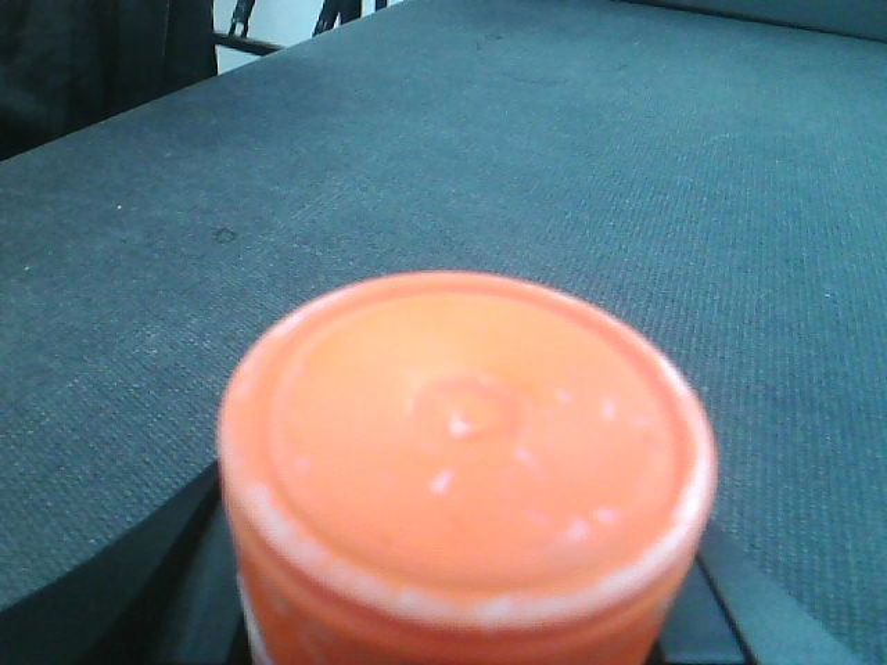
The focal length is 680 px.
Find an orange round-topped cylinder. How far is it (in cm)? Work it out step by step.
Pixel: (466, 463)
Edges: (221, 468), (714, 468)
Size in the image = 714 - 221 = 493 px
Physical size ≈ 5.1 cm
Distance = focal length · physical size / size in the image = 680 · 5.1 / 493 = 7.0 cm
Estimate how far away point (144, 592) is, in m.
0.07
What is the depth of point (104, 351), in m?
0.21
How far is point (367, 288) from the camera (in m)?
0.09
